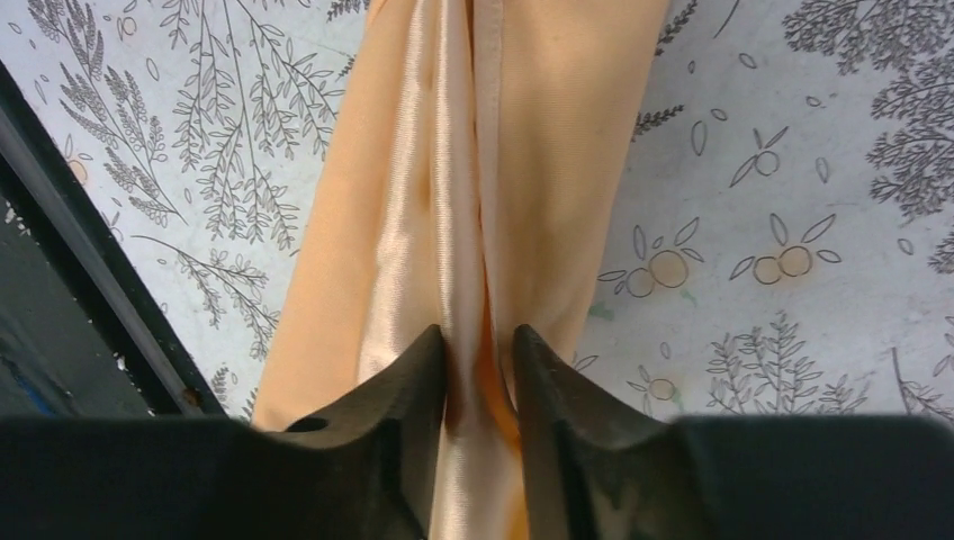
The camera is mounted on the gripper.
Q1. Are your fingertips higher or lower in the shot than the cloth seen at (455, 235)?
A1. Lower

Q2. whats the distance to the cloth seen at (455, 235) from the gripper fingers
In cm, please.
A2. Around 3.3 centimeters

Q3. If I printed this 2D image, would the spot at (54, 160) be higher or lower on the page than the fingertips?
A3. Higher

